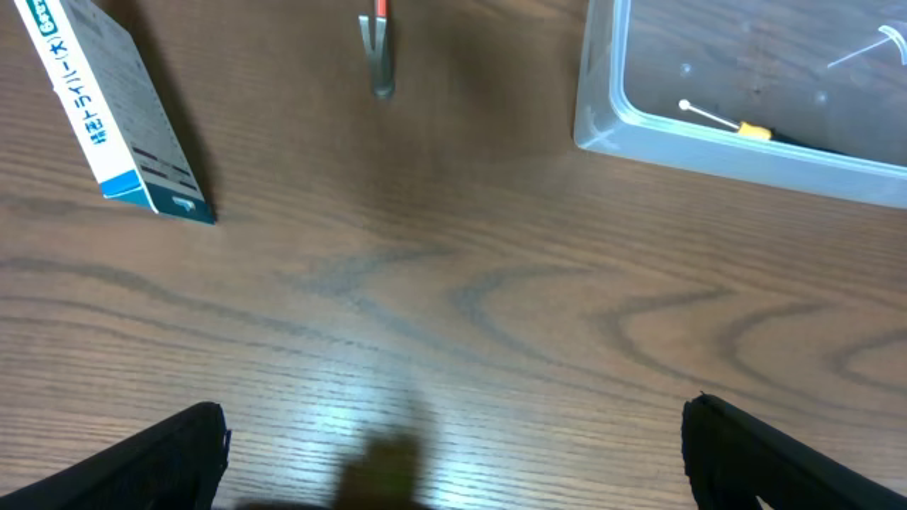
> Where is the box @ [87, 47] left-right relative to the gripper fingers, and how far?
0.204 metres left
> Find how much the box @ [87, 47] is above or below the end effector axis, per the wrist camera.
0.065 metres up
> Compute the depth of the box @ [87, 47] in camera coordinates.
around 0.252 metres
